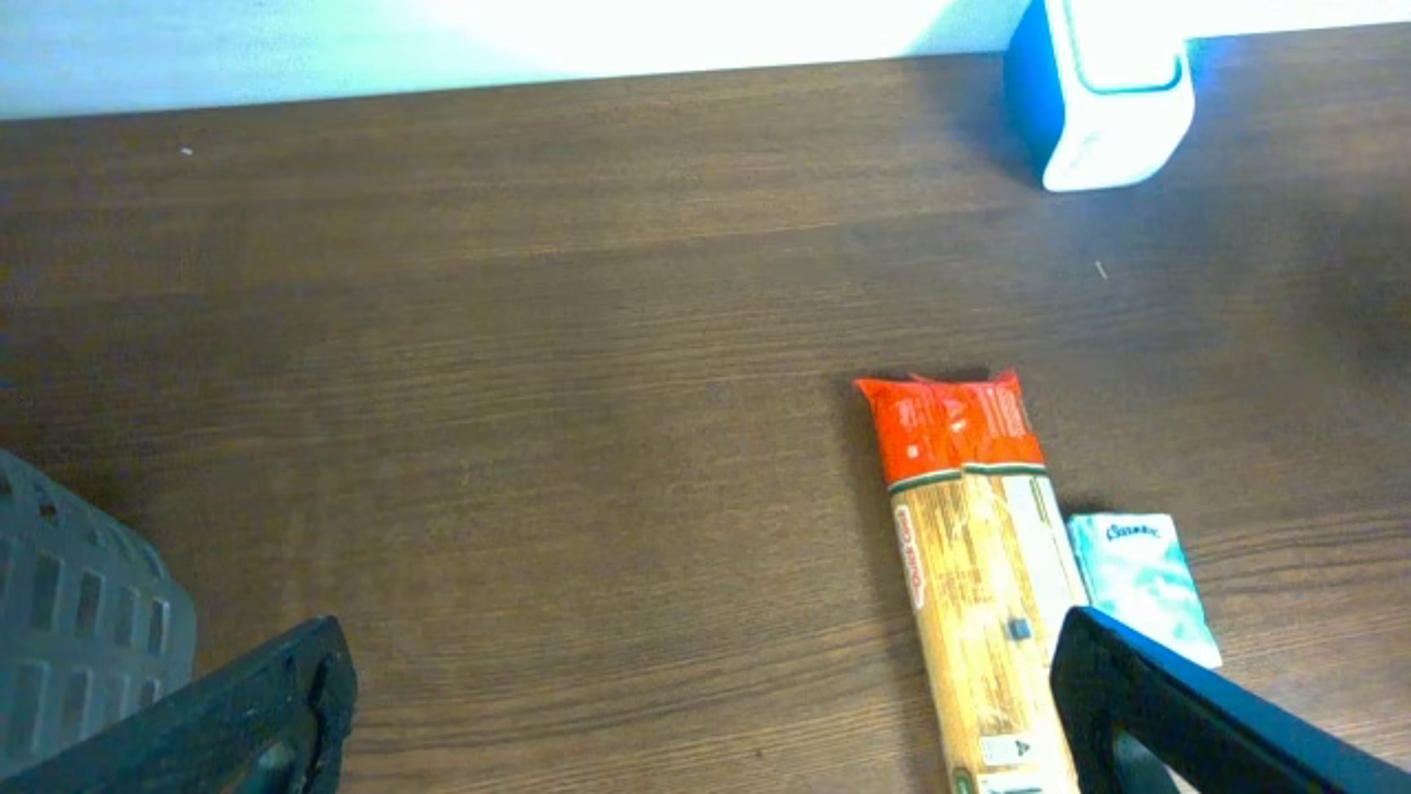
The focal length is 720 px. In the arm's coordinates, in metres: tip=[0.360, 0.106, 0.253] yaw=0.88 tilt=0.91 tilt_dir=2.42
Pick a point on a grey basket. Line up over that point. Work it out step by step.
Grey basket: at (95, 607)
Going straight down, the gripper lands at: (676, 721)
Gap right in the image ≈ -0.213 m
Gap up in the image ≈ 0.030 m
Image right, in the arm's axes = (cos(yaw), sin(yaw)) = (cos(0.88), sin(0.88)) = (0.637, 0.771)
Image up, in the arm's axes = (-sin(yaw), cos(yaw)) = (-0.771, 0.637)
Move = gap right × image right + gap up × image up = -0.213 × (0.637, 0.771) + 0.030 × (-0.771, 0.637) = (-0.159, -0.145) m
Target = tip + move = (0.360, 0.106) + (-0.159, -0.145) = (0.201, -0.039) m
Distance to move = √((-0.159)² + (-0.145)²) = 0.215 m
Lined up already (within 0.02 m)? 0.215 ≥ 0.02, so no
